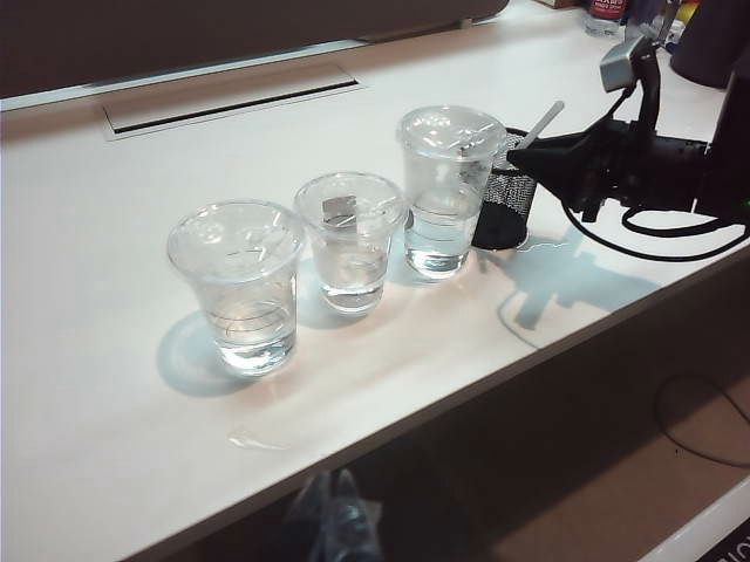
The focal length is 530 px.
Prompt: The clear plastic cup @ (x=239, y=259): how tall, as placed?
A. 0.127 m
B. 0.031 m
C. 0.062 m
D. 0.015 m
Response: A

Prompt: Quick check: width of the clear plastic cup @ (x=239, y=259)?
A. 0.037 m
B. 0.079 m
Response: B

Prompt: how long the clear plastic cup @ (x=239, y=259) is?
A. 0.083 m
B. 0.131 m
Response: B

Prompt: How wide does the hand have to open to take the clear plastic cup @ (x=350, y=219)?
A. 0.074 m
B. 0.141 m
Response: A

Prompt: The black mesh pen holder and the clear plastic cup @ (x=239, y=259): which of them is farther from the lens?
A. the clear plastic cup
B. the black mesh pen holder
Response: B

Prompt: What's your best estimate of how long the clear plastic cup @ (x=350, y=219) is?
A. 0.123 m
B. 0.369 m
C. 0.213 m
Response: A

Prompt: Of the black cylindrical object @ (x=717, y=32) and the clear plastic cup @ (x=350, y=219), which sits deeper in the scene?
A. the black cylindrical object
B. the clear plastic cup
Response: A

